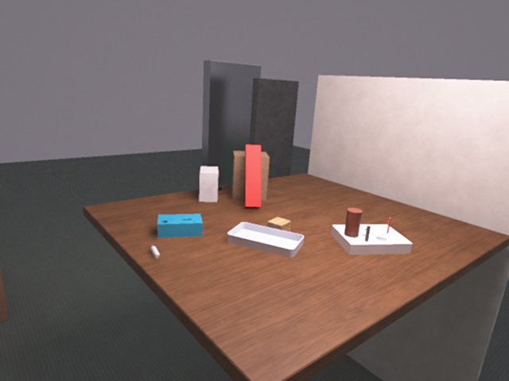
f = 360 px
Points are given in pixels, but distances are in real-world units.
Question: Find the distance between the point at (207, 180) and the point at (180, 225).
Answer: about 287 millimeters

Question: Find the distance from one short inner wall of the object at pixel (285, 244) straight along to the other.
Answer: about 169 millimeters

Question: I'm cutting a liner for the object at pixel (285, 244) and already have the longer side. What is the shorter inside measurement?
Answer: about 91 millimeters

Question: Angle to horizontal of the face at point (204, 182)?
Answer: about 90 deg

